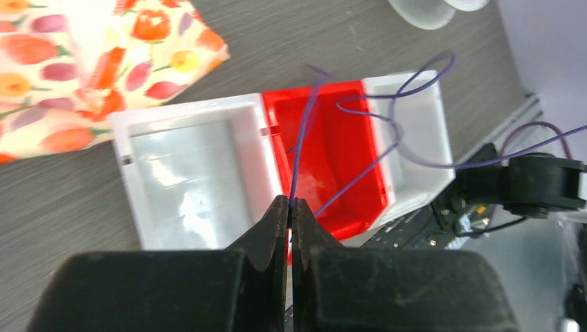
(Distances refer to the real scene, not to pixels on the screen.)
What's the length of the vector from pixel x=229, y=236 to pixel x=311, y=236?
Around 9.9 inches
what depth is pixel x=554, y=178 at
Around 15.2 inches
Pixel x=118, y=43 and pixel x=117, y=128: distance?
Around 4.2 inches
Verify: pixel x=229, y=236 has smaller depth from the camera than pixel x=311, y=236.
No
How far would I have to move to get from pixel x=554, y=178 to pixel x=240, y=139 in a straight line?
Around 16.0 inches
